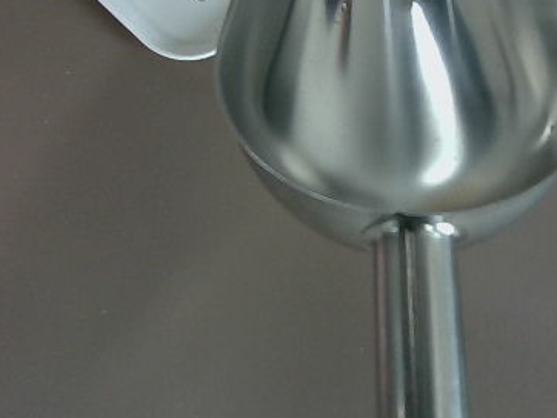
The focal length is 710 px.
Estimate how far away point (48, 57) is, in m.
0.387
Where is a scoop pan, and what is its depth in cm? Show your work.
Location: (405, 51)
Opposite edges: (224, 105), (532, 201)
Size in the image = √((532 − 224)² + (201 − 105)²) = 323 px
Actual size ≈ 6.4 cm
Depth = focal length × actual size ÷ size in the image = 710 × 6.4 ÷ 323 = 14.1 cm
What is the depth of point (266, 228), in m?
0.386
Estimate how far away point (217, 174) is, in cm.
38.6
